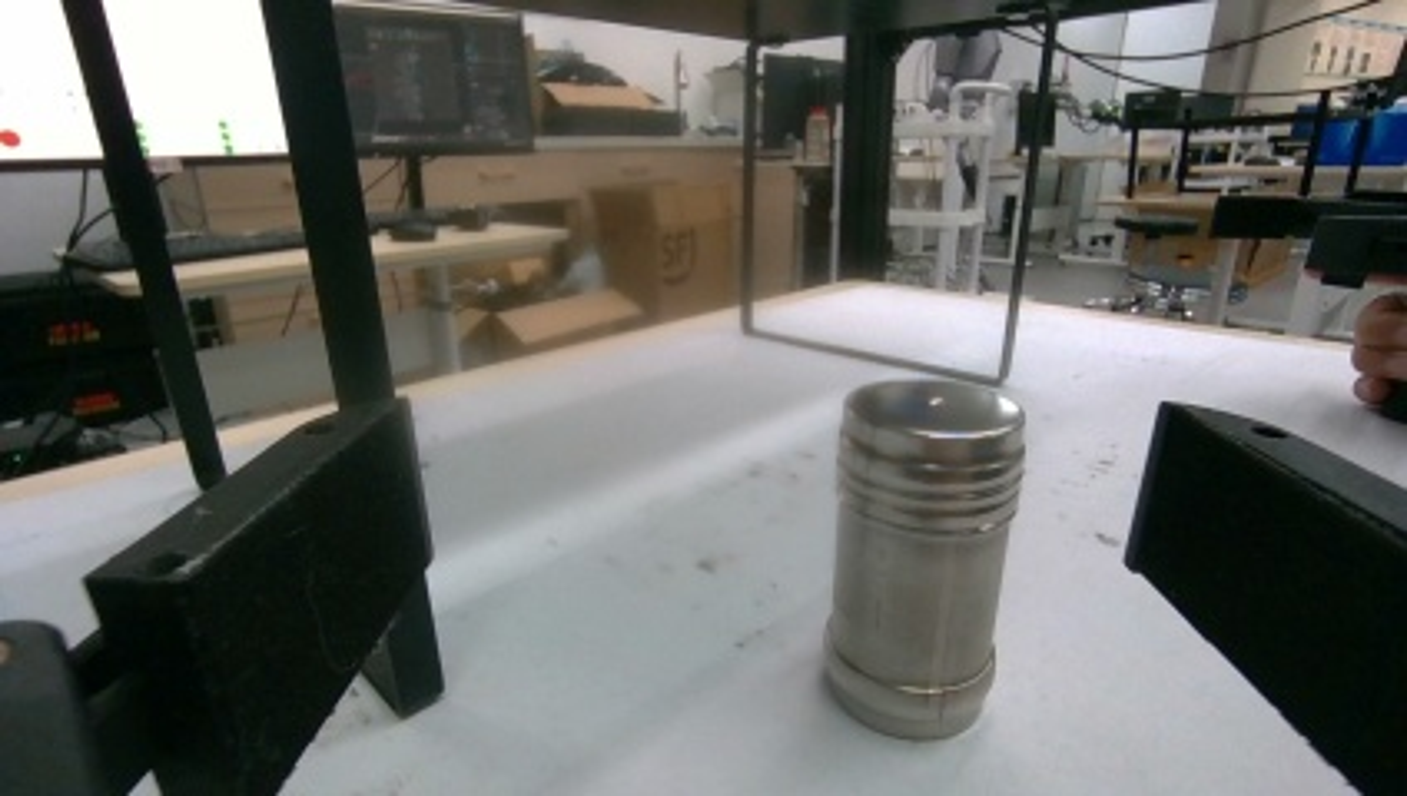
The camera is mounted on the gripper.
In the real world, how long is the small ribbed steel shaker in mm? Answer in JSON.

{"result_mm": 84}

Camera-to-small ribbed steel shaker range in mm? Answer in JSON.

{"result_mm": 149}

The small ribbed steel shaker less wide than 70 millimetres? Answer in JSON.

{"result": true}

